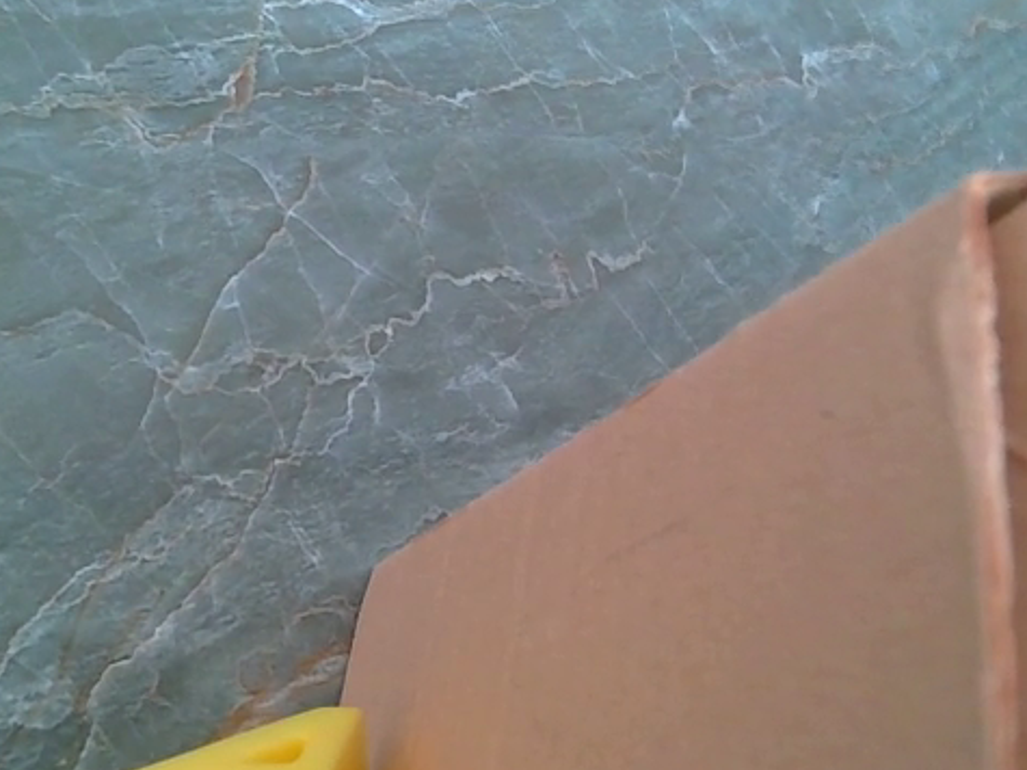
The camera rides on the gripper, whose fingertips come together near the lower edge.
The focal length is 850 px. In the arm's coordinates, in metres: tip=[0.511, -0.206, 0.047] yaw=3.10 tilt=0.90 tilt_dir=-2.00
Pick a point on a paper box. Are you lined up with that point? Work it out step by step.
Paper box: pixel (792, 662)
Spot straight below the gripper: (473, 747)
Gap right in the picture ≈ -0.002 m
Gap up in the picture ≈ 0.004 m
Picture right, in the arm's axes = (cos(yaw), sin(yaw)) = (cos(3.10), sin(3.10)) = (-0.999, 0.042)
Picture up, in the arm's axes = (-sin(yaw), cos(yaw)) = (-0.042, -0.999)
Move = gap right * picture right + gap up * picture up = -0.002 * (-0.999, 0.042) + 0.004 * (-0.042, -0.999) = (0.002, -0.004) m
Target = tip + move = (0.511, -0.206) + (0.002, -0.004) = (0.513, -0.210) m
Distance to move = sqrt(0.002^2 + (-0.004)^2) = 0.004 m
Lined up (within 0.02 m)? 0.004 < 0.02, so yes
